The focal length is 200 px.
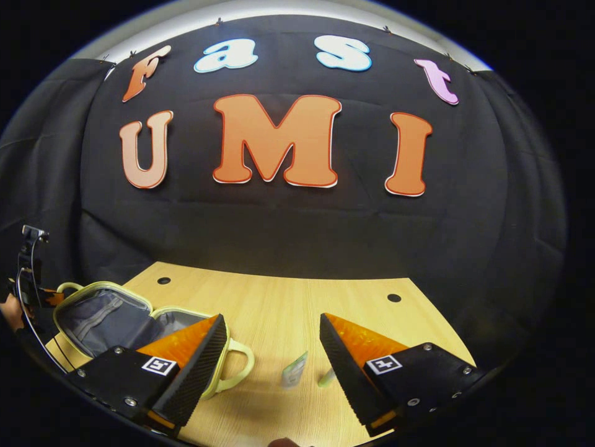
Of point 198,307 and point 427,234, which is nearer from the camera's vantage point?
point 198,307

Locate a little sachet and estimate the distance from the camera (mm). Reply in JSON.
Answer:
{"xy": [295, 370], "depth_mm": 228}

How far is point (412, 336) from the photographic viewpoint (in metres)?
0.39

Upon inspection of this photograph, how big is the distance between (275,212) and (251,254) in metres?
0.18

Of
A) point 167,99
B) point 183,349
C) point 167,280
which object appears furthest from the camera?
point 167,280

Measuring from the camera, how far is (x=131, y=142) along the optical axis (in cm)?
45.8

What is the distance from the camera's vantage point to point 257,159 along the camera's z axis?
19.43 inches

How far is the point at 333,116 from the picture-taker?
44.6 cm

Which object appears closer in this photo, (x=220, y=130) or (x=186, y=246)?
(x=220, y=130)

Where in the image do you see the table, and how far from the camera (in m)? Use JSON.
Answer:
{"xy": [274, 298], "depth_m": 0.563}

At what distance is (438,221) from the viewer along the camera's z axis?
553 millimetres

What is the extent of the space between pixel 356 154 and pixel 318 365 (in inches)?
22.83

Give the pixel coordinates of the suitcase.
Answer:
(107,316)

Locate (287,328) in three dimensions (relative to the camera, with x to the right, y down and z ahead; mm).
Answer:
(-17, 301, 440)

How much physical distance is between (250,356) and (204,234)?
44.7 cm

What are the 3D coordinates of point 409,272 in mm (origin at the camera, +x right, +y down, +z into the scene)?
(433, 201, 649)

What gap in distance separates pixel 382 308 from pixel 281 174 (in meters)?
0.54

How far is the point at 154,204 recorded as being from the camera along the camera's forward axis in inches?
21.59

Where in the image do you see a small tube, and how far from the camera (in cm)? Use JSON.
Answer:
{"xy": [327, 376], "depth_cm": 29.2}

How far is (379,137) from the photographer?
464 mm

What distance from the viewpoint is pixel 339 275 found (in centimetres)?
66.0
